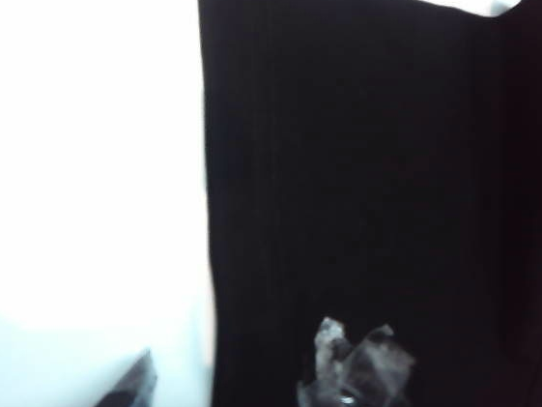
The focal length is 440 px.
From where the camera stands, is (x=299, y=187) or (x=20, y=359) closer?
(x=20, y=359)

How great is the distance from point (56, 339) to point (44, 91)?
58 millimetres

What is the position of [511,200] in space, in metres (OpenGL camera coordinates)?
(0.097, 0.001, -0.179)

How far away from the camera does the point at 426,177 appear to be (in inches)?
6.53

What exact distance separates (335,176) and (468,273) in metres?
0.070

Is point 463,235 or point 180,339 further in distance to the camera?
point 463,235

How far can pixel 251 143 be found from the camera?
132mm

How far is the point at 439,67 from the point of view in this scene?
0.568ft

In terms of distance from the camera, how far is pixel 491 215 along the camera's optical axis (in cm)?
17.9

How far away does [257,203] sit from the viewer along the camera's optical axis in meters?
0.132

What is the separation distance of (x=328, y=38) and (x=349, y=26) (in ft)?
0.036

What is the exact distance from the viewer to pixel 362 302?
149mm

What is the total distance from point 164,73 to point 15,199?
0.161ft

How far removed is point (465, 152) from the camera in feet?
0.577

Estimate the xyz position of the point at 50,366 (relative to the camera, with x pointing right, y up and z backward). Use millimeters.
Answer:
(-50, -37, -100)

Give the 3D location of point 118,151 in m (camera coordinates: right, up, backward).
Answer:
(-0.038, 0.013, -0.110)

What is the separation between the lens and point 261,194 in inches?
5.23

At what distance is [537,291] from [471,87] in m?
0.085

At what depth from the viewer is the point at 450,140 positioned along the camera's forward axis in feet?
0.568

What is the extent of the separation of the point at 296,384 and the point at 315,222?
4.9 cm

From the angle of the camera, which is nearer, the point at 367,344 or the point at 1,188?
the point at 1,188
